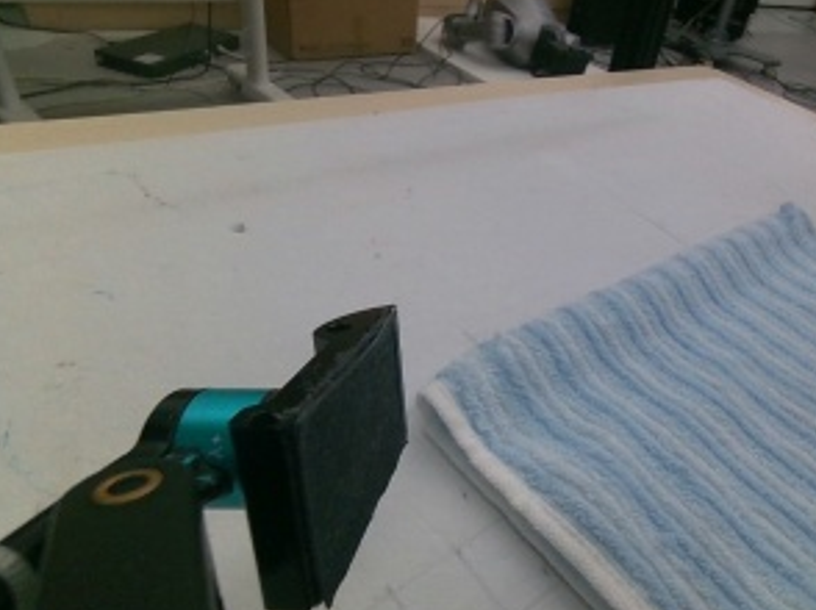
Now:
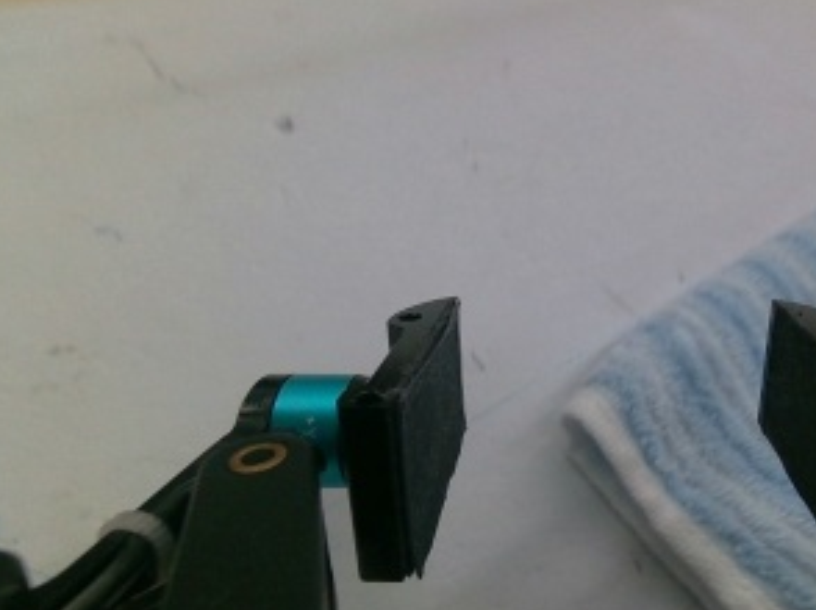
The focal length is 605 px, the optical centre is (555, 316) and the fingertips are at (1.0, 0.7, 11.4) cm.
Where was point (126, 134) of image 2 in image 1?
[120, 233]
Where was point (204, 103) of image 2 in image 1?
[179, 214]
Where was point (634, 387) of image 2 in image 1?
[464, 378]
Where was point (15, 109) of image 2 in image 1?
[39, 216]
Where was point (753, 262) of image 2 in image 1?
[563, 307]
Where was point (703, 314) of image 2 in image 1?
[520, 337]
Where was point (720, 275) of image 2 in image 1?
[540, 316]
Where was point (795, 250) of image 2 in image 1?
[594, 301]
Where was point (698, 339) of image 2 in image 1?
[514, 352]
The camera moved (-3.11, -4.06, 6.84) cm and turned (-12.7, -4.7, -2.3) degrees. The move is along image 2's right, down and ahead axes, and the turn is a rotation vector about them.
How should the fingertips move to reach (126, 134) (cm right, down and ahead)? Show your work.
Match in image 1: (120, 233)
Lens distortion: small
Corrected for the turn = (120, 233) rotated by (12.7, 4.7, 2.3) degrees = (175, 81)
Parallax in y = 81 − 134 = -53 px
Pixels from centre = 81 − 316 = -235 px
Depth = (focal length × move down − pixels from centre × move ahead) ÷ parallax = (605 × (-4.06) − (-235) × 6.84) ÷ (-53) = (-2456.3 − (-1607.4)) ÷ (-53) = -848.9 ÷ (-53) = 16.0 cm
Right of the camera ≈ -11.5 cm
Down from the camera ≈ -4.9 cm
From the fingertips = (right, down, depth) − fingertips = (-11.5, -4.9, 16.0) − (1.0, 0.7, 11.4) = (-12.5, -5.6, 4.6) cm
Would the fingertips close on that exact spot? no
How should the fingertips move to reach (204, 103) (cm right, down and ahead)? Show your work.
Match in image 1: (179, 214)
Lens distortion: small
Corrected for the turn = (179, 214) rotated by (12.7, 4.7, 2.3) degrees = (230, 62)
Parallax in y = 62 − 103 = -41 px
Pixels from centre = 62 − 316 = -254 px
Depth = (focal length × move down − pixels from centre × move ahead) ÷ parallax = (605 × (-4.06) − (-254) × 6.84) ÷ (-41) = (-2456.3 − (-1737.36)) ÷ (-41) = -718.94 ÷ (-41) = 17.5 cm
Right of the camera = (x − centre x) × depth ÷ focal length = (204 − 555) × 17.5 ÷ 605 = -10.2 cm
Down from the camera = (y − centre y) × depth ÷ focal length = (103 − 316) × 17.5 ÷ 605 = -6.2 cm
From the fingertips = (right, down, depth) − fingertips = (-10.2, -6.2, 17.5) − (1.0, 0.7, 11.4) = (-11.2, -6.9, 6.1) cm
Would the fingertips close on that exact spot? no
